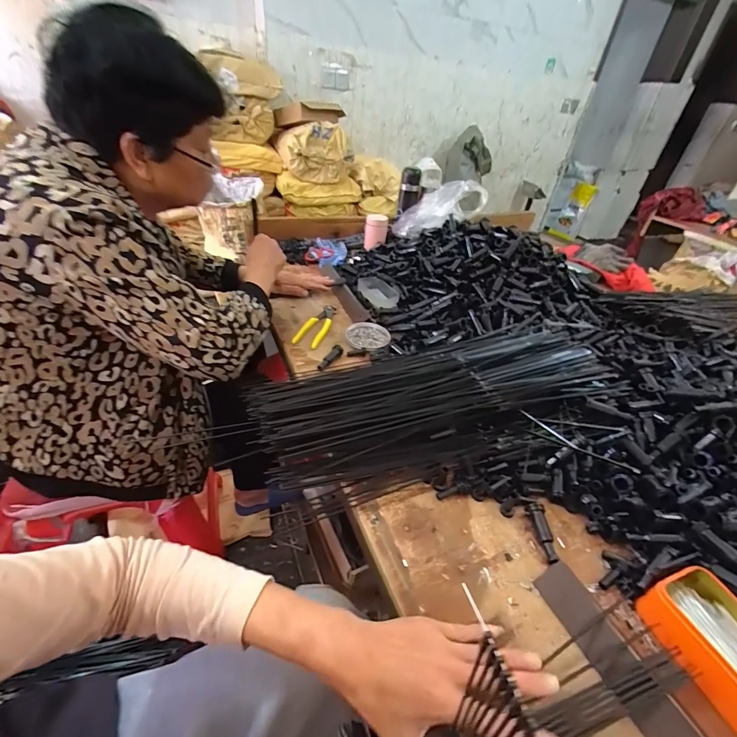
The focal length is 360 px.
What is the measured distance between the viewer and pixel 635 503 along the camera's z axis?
1.474 ft

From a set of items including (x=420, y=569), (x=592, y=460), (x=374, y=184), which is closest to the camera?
(x=420, y=569)

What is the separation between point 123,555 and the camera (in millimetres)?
336

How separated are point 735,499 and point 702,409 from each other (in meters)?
0.128

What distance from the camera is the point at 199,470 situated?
765 millimetres

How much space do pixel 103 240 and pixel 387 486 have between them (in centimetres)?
50.0

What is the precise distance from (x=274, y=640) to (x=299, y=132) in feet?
6.714

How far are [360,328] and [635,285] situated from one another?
2.703ft

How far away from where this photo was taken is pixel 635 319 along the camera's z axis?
83.2cm

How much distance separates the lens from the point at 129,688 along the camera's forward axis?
1.255ft

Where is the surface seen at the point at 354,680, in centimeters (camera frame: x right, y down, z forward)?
(-1.2, 25.4, 29.4)

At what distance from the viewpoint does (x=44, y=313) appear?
0.525 metres

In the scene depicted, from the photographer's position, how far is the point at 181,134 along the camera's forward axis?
55.1cm

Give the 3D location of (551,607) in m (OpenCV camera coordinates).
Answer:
(0.194, 0.253, 0.382)

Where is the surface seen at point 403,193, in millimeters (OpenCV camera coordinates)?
(107, -541, 1117)

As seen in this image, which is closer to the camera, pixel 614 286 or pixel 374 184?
pixel 614 286

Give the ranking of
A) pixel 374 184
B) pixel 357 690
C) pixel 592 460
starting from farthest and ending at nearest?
pixel 374 184 > pixel 592 460 > pixel 357 690

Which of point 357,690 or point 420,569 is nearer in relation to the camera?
point 357,690

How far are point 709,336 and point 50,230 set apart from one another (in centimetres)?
114.4

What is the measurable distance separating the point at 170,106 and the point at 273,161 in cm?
162.0

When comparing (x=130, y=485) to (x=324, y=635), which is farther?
(x=130, y=485)

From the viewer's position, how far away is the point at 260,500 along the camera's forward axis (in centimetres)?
103.3

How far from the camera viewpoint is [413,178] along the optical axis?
1.114 m
